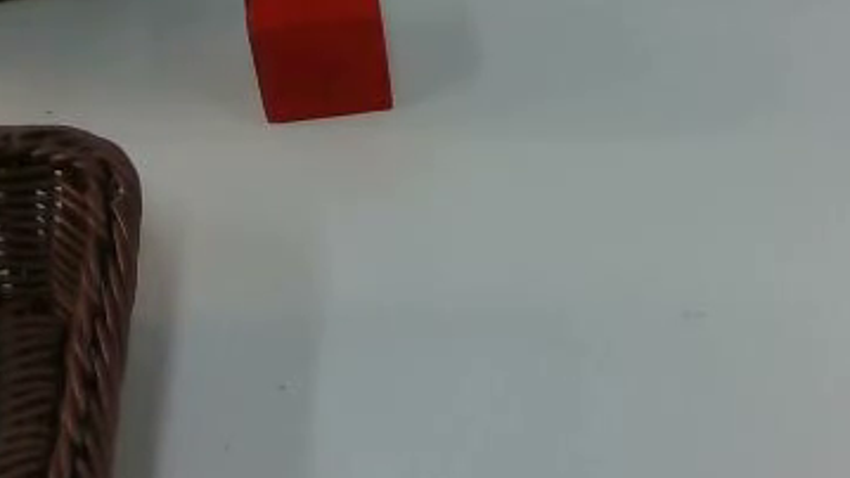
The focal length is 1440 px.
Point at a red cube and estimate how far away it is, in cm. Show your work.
Position in the image: (316, 24)
Edge pixels: (249, 37), (382, 20)
Apparent size = √((382 − 249)² + (37 − 20)²) = 134 px
Physical size ≈ 4.9 cm
Distance = focal length × physical size ÷ apparent size = 1440 × 4.9 ÷ 134 = 52.7 cm
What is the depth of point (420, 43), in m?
0.58
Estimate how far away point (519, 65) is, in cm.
57.3
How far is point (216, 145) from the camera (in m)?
0.55
